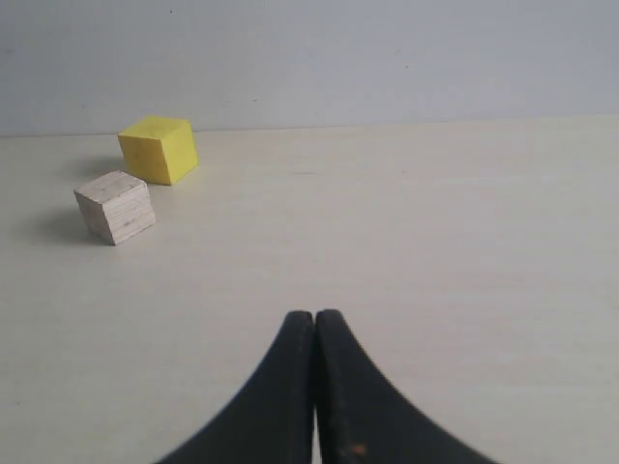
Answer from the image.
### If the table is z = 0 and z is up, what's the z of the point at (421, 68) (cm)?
7.7 cm

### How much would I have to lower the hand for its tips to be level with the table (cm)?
18.1 cm

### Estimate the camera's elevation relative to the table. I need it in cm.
27.5 cm

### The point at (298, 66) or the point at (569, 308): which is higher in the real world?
the point at (298, 66)

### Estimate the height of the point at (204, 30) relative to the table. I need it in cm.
13.9 cm

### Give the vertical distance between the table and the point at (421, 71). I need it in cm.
7.4 cm

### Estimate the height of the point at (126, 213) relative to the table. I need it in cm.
2.7 cm

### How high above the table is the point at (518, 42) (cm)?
10.5 cm

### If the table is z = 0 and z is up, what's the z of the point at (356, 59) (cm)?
9.4 cm

